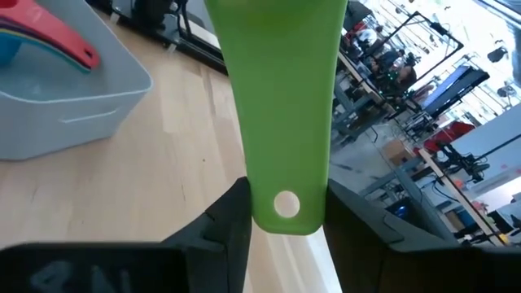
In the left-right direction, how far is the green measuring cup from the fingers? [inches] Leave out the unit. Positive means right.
-0.2
